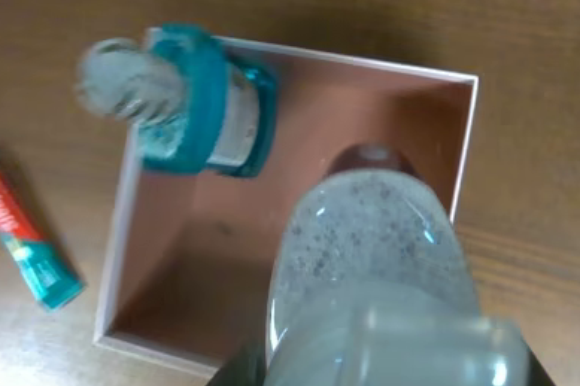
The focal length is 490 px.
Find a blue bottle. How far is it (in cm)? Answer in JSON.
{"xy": [196, 96], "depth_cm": 23.9}
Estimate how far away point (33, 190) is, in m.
0.397
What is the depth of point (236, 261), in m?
0.370
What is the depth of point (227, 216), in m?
0.371
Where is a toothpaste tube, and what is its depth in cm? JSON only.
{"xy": [52, 282], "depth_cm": 38.3}
